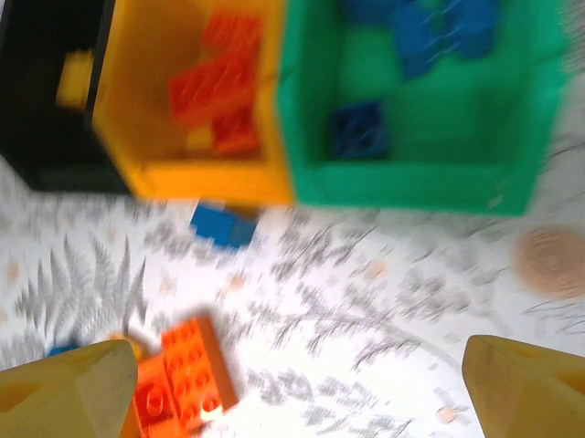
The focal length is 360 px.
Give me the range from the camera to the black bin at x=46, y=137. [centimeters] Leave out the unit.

30

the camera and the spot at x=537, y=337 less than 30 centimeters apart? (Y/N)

Y.

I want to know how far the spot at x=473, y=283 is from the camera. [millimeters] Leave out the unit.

202

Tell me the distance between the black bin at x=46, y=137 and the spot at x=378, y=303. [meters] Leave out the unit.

0.30

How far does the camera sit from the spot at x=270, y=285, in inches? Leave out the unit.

10

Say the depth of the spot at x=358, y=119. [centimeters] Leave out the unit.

21

